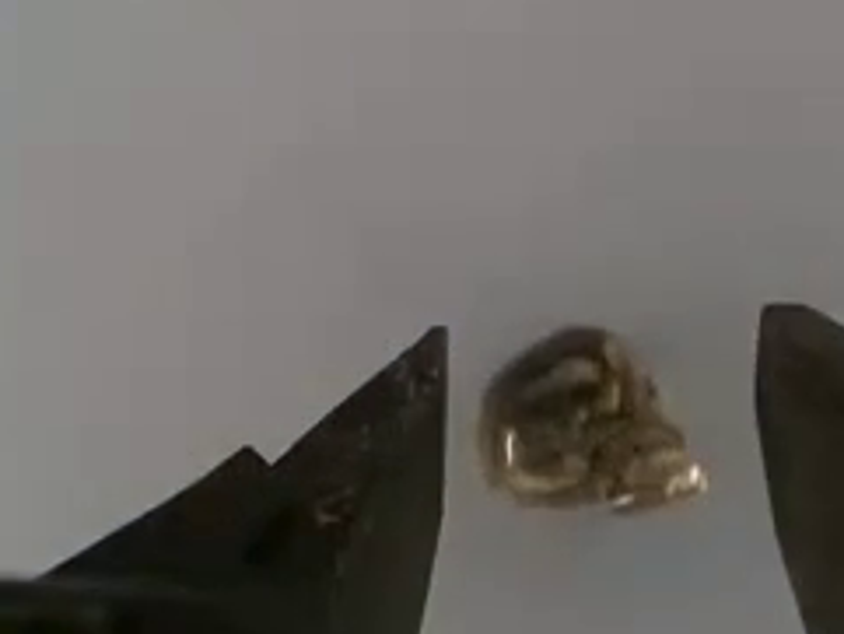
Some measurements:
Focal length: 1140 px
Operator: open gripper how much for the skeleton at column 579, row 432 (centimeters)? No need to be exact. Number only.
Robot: 2
